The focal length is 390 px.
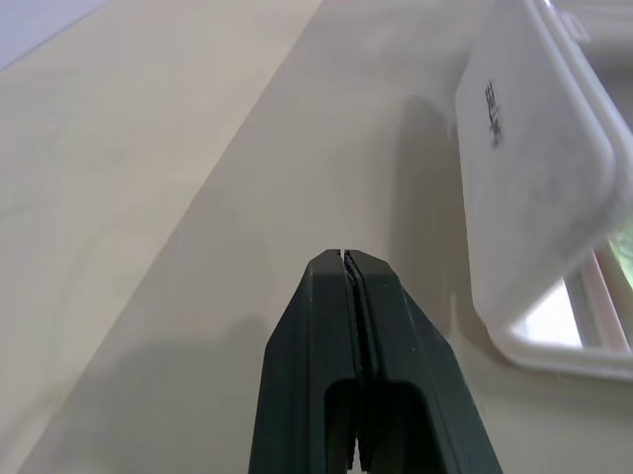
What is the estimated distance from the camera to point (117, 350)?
200 mm

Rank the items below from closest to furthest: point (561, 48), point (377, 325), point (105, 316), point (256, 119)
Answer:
point (377, 325) → point (561, 48) → point (105, 316) → point (256, 119)

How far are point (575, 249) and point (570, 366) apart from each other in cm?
7.0

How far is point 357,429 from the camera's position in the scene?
0.06 m

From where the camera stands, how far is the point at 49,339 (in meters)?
0.21

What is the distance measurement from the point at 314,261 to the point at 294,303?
0.01m

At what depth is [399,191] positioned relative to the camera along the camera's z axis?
9.80 inches

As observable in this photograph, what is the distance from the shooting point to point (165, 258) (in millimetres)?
242

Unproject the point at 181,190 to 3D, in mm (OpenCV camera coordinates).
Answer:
(-100, -36, 288)

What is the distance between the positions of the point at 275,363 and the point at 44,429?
177 mm

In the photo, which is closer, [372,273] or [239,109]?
[372,273]

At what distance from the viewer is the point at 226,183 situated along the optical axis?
0.939 feet

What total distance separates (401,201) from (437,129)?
0.08m

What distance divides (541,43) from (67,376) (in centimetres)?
26.4

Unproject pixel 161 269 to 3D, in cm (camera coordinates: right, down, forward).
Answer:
(-9.4, 1.9, 23.6)

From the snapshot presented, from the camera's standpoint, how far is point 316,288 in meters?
0.07

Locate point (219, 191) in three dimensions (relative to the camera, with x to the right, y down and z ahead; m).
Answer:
(-0.070, -0.034, 0.281)

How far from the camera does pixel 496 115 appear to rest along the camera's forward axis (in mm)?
190

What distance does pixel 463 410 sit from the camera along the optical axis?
0.06 metres

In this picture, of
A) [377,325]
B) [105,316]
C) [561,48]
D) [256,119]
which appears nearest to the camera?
[377,325]

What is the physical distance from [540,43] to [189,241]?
0.695ft

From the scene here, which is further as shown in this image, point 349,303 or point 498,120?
point 498,120
